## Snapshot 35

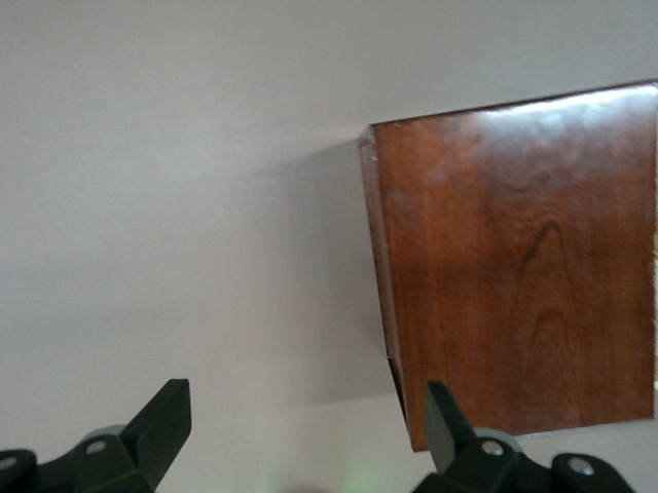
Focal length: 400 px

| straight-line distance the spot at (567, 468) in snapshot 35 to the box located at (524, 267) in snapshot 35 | 12.5 inches. |
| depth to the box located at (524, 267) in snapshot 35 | 15.1 inches. |
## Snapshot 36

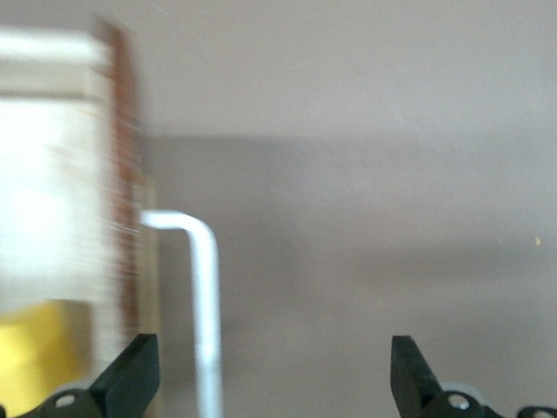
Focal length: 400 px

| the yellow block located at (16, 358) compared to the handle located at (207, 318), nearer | The yellow block. |
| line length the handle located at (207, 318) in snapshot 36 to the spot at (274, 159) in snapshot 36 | 6.0 inches. |
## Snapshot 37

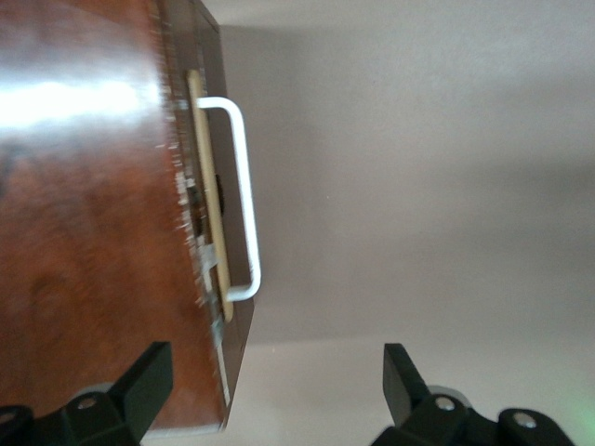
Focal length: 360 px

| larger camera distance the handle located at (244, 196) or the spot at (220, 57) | The spot at (220, 57). |
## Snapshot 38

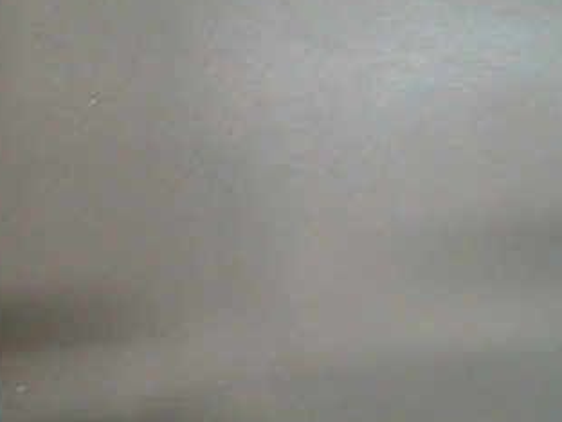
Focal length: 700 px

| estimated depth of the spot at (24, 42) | 10.8 inches. |
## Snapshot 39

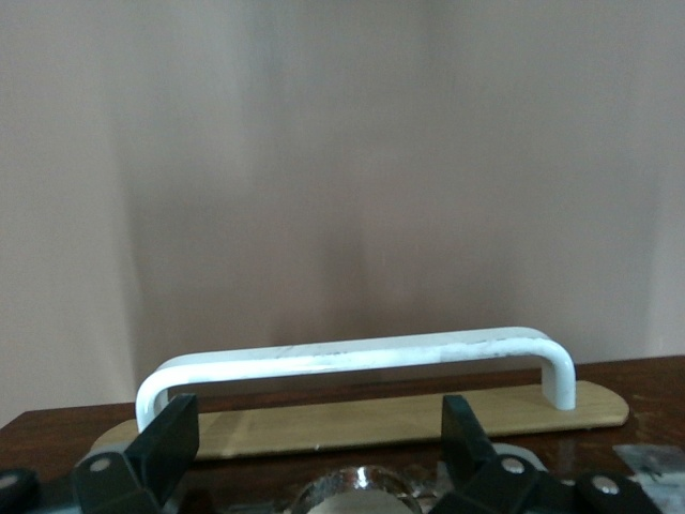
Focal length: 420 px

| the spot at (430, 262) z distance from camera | 11.8 inches. |
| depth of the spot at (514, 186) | 11.3 inches. |
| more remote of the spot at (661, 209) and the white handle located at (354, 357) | The spot at (661, 209). |
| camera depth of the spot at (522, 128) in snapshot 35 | 14.0 inches. |
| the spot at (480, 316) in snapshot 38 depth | 11.9 inches. |
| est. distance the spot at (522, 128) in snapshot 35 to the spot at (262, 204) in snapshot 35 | 14.2 inches. |
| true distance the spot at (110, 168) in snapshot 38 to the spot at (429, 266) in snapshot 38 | 5.4 inches. |
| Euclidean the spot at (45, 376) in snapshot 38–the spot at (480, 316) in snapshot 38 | 7.2 inches. |
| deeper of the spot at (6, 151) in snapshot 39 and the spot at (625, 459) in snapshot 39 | The spot at (6, 151) in snapshot 39. |
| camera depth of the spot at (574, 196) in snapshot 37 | 17.7 inches. |
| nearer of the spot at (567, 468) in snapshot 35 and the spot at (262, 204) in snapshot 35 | The spot at (567, 468) in snapshot 35. |
